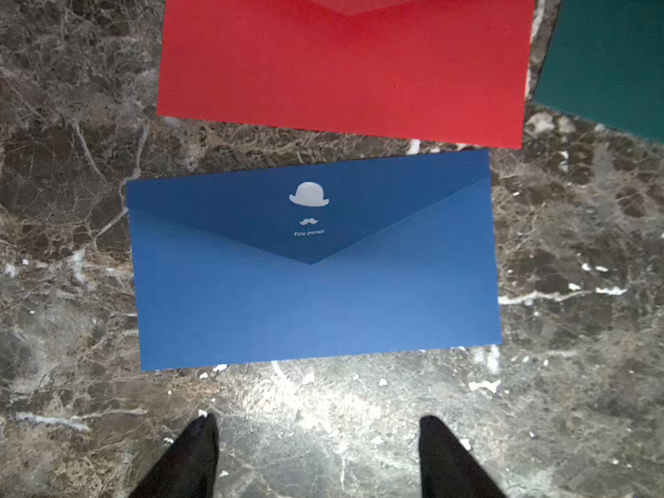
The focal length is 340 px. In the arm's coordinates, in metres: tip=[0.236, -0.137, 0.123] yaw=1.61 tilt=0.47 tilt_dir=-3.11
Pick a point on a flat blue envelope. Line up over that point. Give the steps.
Flat blue envelope: at (315, 301)
Going straight down, the gripper lands at: (308, 326)
Gap right in the picture ≈ 0.005 m
Gap up in the picture ≈ 0.015 m
Picture right, in the arm's axes = (cos(yaw), sin(yaw)) = (cos(1.61), sin(1.61)) = (-0.039, 0.999)
Picture up, in the arm's axes = (-sin(yaw), cos(yaw)) = (-0.999, -0.039)
Move = gap right × picture right + gap up × picture up = 0.005 × (-0.039, 0.999) + 0.015 × (-0.999, -0.039) = (-0.015, 0.004) m
New position = tip + move = (0.236, -0.137) + (-0.015, 0.004) = (0.221, -0.133) m
Length of the move = √((-0.015)² + 0.004²) = 0.016 m
Lined up before the move (within 0.02 m)? 0.016 < 0.02, so yes
